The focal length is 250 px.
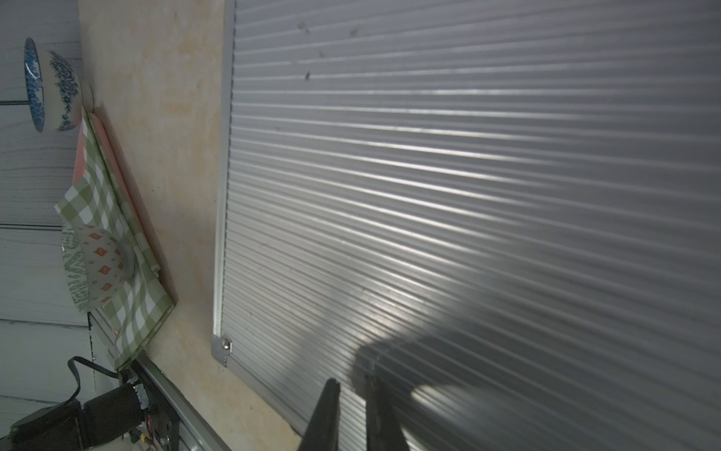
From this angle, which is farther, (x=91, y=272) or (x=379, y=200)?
(x=91, y=272)

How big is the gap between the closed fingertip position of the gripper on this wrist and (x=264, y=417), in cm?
11.0

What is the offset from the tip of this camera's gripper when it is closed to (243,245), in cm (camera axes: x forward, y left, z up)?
(2.7, 5.5, 4.5)

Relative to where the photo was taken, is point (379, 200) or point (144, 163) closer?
point (379, 200)

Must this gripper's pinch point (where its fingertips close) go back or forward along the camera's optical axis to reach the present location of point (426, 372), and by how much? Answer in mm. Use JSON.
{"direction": "back", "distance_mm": 20}

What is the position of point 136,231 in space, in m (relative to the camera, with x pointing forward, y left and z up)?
(0.261, 0.229, 0.002)

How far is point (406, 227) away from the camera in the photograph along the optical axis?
0.239 ft

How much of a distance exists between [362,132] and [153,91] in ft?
0.75

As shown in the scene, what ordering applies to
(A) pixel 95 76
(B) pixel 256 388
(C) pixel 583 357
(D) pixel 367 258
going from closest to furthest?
(C) pixel 583 357
(D) pixel 367 258
(B) pixel 256 388
(A) pixel 95 76

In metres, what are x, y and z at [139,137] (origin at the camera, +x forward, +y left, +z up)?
(0.242, 0.208, 0.085)

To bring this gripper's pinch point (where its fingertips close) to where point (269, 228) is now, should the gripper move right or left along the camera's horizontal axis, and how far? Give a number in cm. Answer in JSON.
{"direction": "left", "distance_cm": 3.8}

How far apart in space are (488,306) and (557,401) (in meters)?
0.03

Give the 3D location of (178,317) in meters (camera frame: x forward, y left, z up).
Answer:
(0.241, 0.170, -0.075)

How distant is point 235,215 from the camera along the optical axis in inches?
4.83

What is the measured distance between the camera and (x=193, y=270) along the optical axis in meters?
0.21

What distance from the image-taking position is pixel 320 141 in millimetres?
91

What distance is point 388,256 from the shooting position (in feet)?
0.25

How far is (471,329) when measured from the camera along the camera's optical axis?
2.65 inches

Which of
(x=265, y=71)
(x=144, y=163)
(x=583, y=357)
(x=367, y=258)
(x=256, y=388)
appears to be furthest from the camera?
(x=144, y=163)

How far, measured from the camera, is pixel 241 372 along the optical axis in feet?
0.47

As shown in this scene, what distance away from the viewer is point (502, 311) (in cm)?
6.4

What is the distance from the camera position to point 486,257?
6.4cm

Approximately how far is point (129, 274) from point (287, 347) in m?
0.29

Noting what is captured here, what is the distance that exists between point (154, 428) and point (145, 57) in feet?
1.32

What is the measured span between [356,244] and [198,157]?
15.4 cm

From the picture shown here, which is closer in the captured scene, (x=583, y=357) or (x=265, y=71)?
(x=583, y=357)

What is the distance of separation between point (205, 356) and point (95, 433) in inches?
10.20
